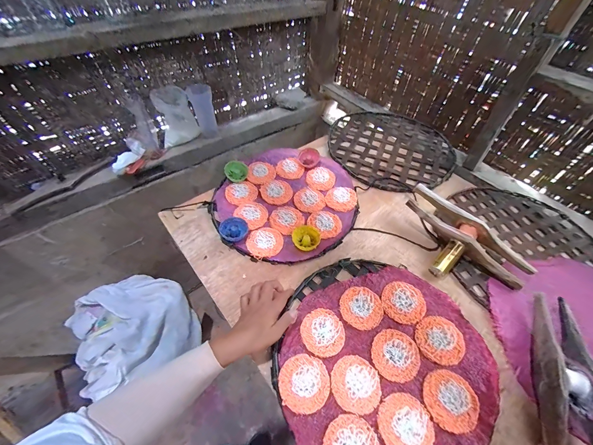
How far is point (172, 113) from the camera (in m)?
0.861
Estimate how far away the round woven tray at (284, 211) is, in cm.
64.3
